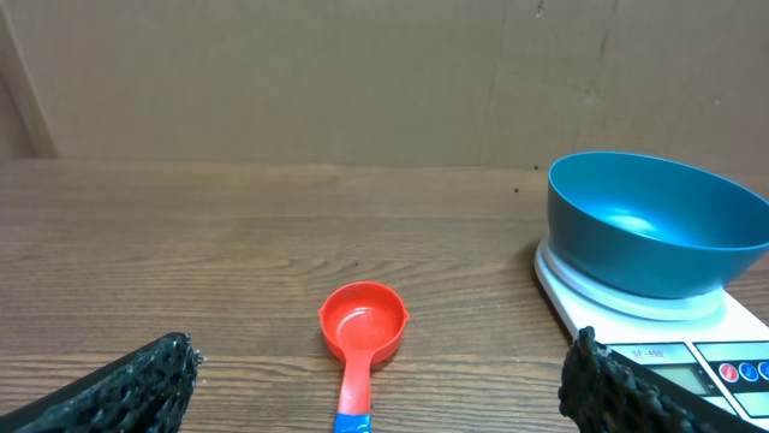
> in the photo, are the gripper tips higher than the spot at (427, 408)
yes
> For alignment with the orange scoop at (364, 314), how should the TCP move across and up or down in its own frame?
1.7 centimeters left and 14.0 centimeters down
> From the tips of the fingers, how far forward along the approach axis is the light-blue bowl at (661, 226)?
around 26.7 centimeters
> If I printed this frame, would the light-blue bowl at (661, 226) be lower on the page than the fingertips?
no
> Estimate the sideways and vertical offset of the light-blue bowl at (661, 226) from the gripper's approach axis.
27.1 centimeters right and 10.3 centimeters down
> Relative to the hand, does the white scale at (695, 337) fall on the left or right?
right
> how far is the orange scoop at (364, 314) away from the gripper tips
around 23.0 centimeters
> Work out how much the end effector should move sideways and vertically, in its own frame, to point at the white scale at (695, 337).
23.3 centimeters right and 13.6 centimeters down
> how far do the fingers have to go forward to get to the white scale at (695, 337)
around 15.1 centimeters
